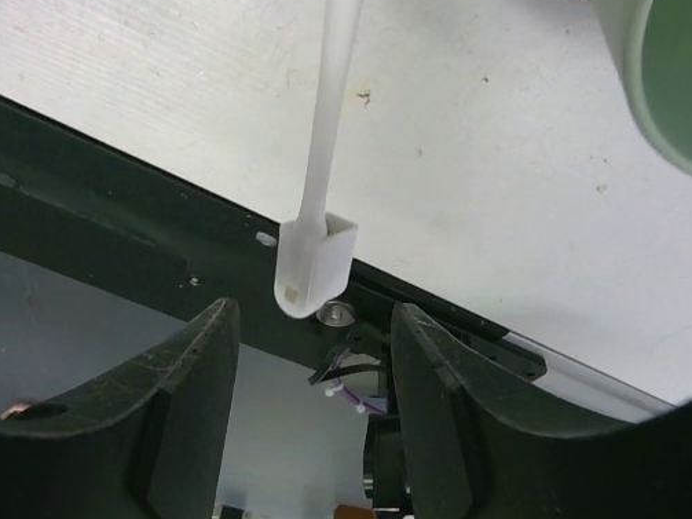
(1) what depth is the spot at pixel x=651, y=105 at
Solution: about 11 centimetres
(2) So how far away from us is the spot at pixel x=513, y=291 in this picture?
Solution: about 38 centimetres
(3) So how far away from us is the spot at pixel x=344, y=175 in this picture?
Solution: about 32 centimetres
(4) Say the depth of the spot at pixel x=650, y=116.
Solution: about 11 centimetres
(5) Which is nearest the camera out of the spot at pixel x=61, y=313 and the spot at pixel x=391, y=106?
Solution: the spot at pixel x=391, y=106
(6) distance camera the spot at pixel x=640, y=95
Solution: about 11 centimetres
(7) How far is it from the spot at pixel x=513, y=291 over to the spot at pixel x=650, y=116?
Solution: about 29 centimetres
